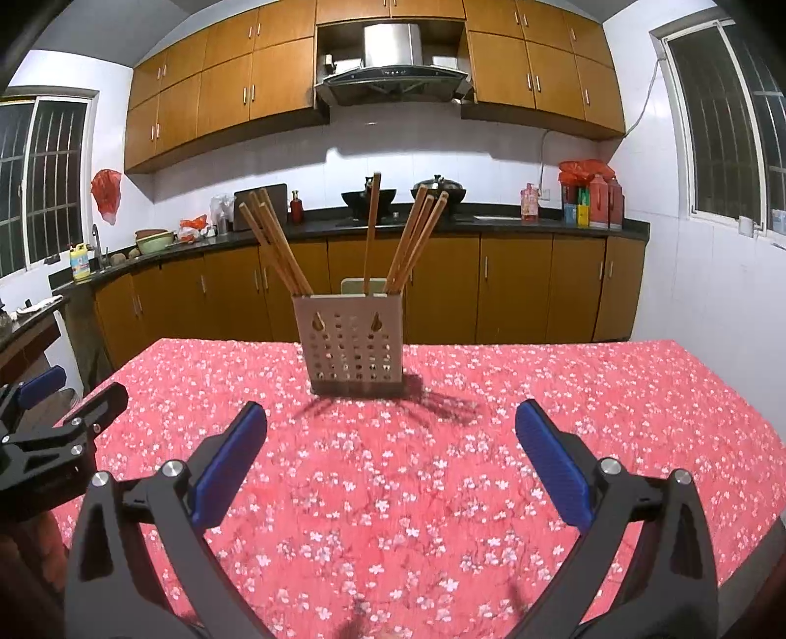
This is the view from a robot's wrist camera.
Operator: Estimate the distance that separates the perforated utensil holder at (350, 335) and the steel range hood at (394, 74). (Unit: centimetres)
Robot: 158.2 centimetres
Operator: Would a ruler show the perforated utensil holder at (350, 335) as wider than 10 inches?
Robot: No
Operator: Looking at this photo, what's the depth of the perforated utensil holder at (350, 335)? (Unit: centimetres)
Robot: 36.2 centimetres
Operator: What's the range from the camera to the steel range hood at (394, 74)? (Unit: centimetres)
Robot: 121.4 centimetres
